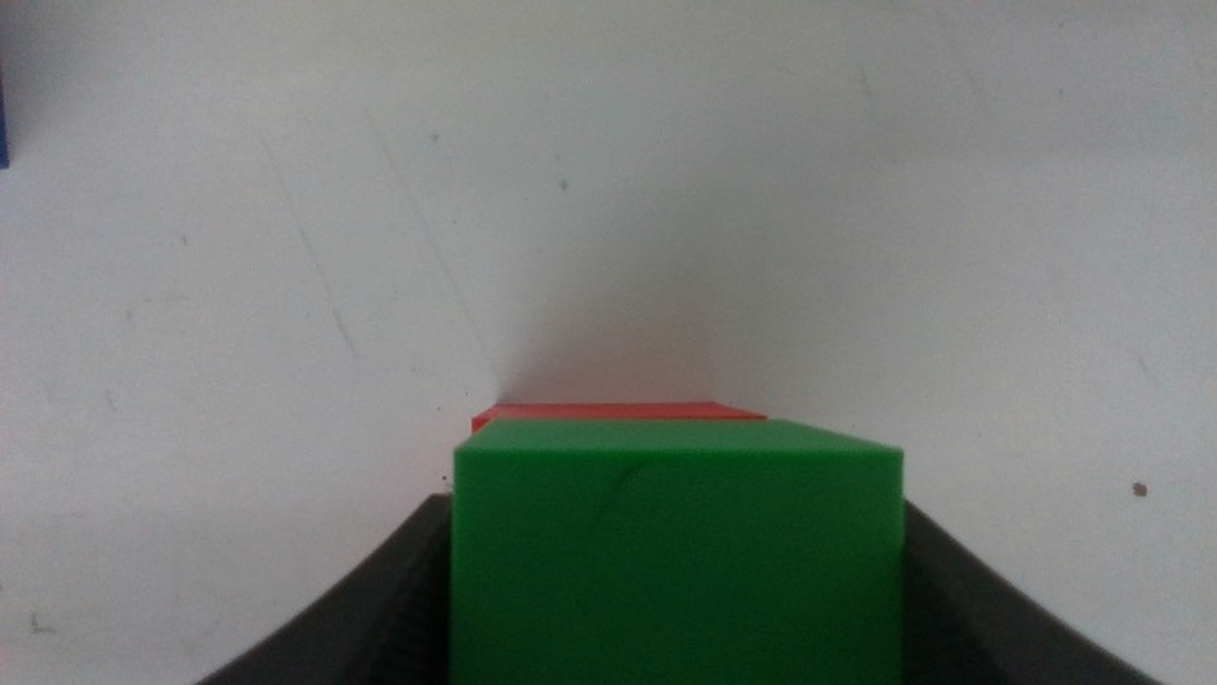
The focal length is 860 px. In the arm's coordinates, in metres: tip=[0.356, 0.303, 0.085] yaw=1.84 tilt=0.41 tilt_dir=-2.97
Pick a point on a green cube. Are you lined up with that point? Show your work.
Green cube: at (677, 552)
Going straight down, the gripper lands at: (657, 570)
Gap right in the image: about 0.001 m
Gap up in the image: about 0.007 m
Image right, in the arm's axes = (cos(yaw), sin(yaw)) = (cos(1.84), sin(1.84)) = (-0.266, 0.964)
Image up, in the arm's axes = (-sin(yaw), cos(yaw)) = (-0.964, -0.266)
Move = gap right * image right + gap up * image up = 0.001 * (-0.266, 0.964) + 0.007 * (-0.964, -0.266) = (-0.007, -0.001) m
Target = tip + move = (0.356, 0.303) + (-0.007, -0.001) = (0.349, 0.302) m
Distance to move = sqrt((-0.007)^2 + (-0.001)^2) = 0.007 m
Lined up (within 0.02 m)? 0.007 < 0.02, so yes
